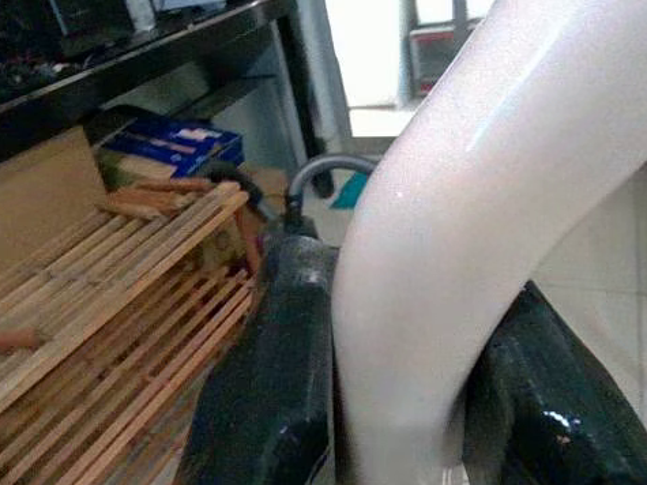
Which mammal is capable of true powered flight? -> The bat
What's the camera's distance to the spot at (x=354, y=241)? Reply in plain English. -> The depth of the spot at (x=354, y=241) is 6.6 centimetres.
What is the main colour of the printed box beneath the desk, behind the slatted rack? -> Blue
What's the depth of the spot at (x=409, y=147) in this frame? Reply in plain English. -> The z-distance from the camera to the spot at (x=409, y=147) is 6.2 centimetres.
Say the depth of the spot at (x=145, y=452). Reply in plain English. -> The depth of the spot at (x=145, y=452) is 93.1 centimetres.
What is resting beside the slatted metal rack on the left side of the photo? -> The slatted rack on the left appears to be made of wood or bamboo, not metal.
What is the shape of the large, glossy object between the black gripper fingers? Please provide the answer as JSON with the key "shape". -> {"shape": "curved tube"}
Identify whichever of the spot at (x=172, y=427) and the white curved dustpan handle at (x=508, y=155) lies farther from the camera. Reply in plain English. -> Of the spot at (x=172, y=427) and the white curved dustpan handle at (x=508, y=155), the more remote from the camera is the spot at (x=172, y=427).
